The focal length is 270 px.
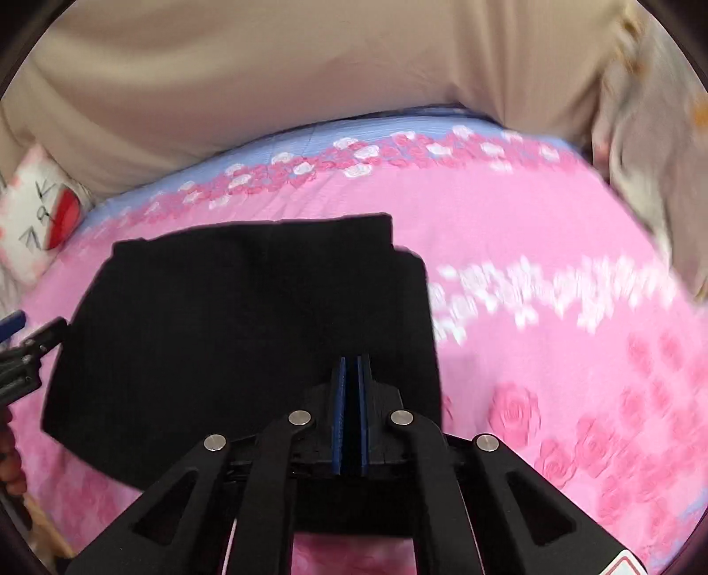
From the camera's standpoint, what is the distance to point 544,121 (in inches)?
12.57

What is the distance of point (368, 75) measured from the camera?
0.308 m

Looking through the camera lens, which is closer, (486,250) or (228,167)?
(486,250)

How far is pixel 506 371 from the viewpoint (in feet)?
0.458

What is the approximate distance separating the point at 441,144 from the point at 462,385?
1.136ft

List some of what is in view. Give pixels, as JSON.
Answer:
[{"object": "pants", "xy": [248, 319]}]

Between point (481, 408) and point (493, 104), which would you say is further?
point (493, 104)

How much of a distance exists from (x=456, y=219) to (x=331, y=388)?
0.652 feet

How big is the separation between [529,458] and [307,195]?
310 mm

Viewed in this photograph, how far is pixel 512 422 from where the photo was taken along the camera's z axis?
12.0 centimetres

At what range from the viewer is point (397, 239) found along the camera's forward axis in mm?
222

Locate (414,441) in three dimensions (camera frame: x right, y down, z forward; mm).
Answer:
(16, 40, 67)

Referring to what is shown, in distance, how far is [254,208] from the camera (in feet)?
0.963

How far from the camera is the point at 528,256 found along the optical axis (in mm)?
194

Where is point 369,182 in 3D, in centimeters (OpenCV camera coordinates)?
(1.5, -13.0, 29.2)

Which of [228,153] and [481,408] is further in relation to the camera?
[228,153]

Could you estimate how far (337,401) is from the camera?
0.089m

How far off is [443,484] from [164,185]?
2.104 feet
